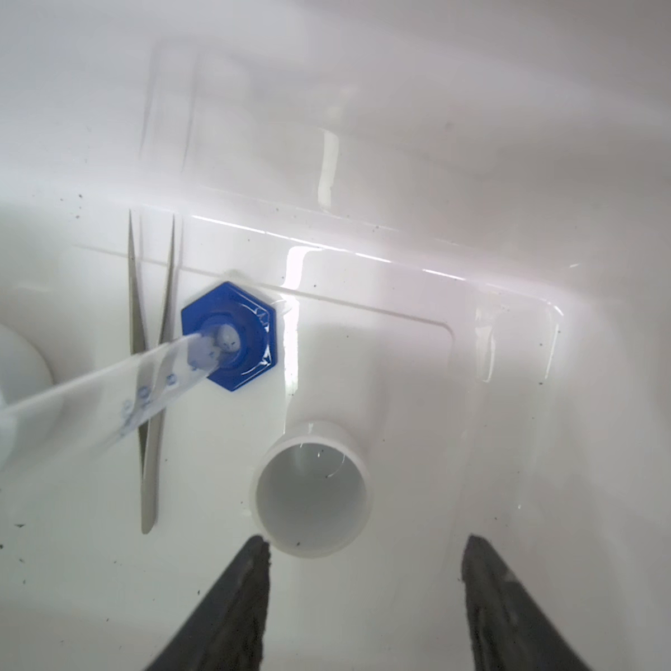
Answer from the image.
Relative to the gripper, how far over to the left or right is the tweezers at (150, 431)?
From here, 94 mm left.
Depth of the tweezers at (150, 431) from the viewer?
About 172 mm from the camera.
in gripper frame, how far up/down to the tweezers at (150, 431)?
Shift 26 mm down.
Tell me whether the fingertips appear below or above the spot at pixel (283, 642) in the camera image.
In the camera image, the fingertips are above the spot at pixel (283, 642).
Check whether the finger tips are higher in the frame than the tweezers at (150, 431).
No.
